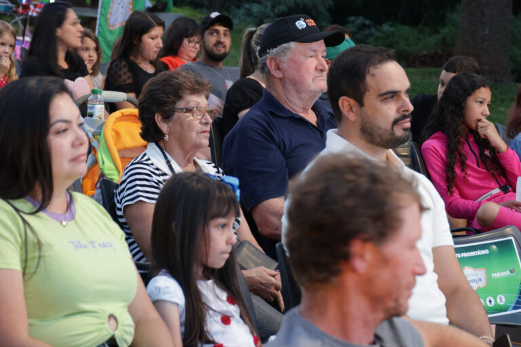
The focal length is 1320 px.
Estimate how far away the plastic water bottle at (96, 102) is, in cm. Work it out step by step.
Opposite edges: (96, 88), (95, 118)
Real size ≈ 19.9 cm
Size in the image = √((96 − 95)² + (118 − 88)²) = 30 px
Distance from the camera = focal length × real size / size in the image = 1320 × 19.9 / 30 = 875.6 cm
